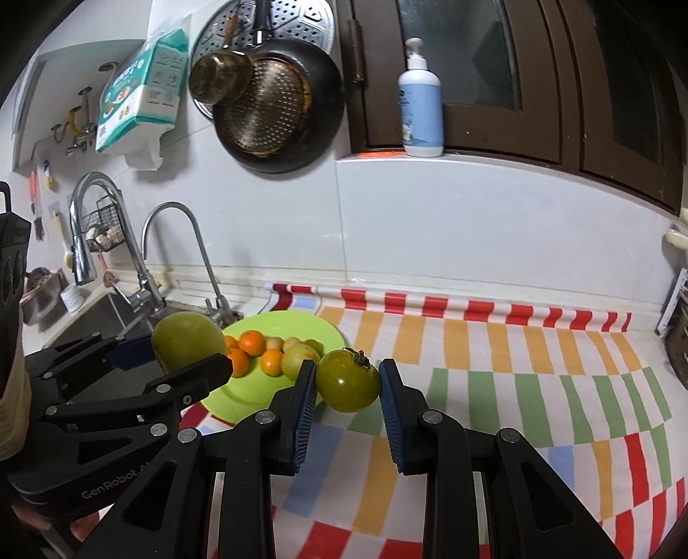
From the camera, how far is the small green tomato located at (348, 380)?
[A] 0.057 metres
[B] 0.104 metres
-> [B] 0.104 metres
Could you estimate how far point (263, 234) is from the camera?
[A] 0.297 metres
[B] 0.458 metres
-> [B] 0.458 metres
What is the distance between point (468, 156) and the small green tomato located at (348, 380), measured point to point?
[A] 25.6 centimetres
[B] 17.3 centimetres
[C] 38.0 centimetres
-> [C] 38.0 centimetres
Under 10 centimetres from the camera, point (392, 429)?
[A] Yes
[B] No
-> [A] Yes
